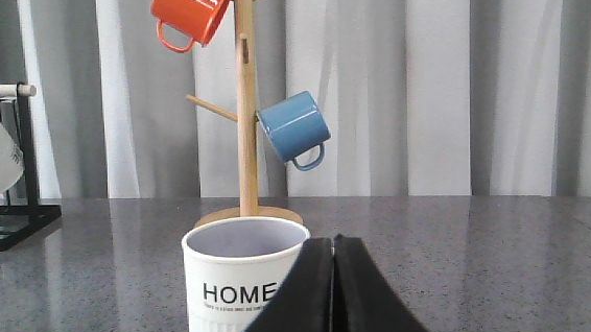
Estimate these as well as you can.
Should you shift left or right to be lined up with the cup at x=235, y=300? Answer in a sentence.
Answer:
With respect to the fingers, the cup at x=235, y=300 is located on the left.
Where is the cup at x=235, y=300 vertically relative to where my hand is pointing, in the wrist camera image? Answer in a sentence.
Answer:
From the hand camera's perspective, the cup at x=235, y=300 is offset from the gripper centerline by 9.8 cm down.
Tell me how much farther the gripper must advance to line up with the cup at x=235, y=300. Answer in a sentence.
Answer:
The approach-axis offset between the TCP and the cup at x=235, y=300 is 13.0 cm.
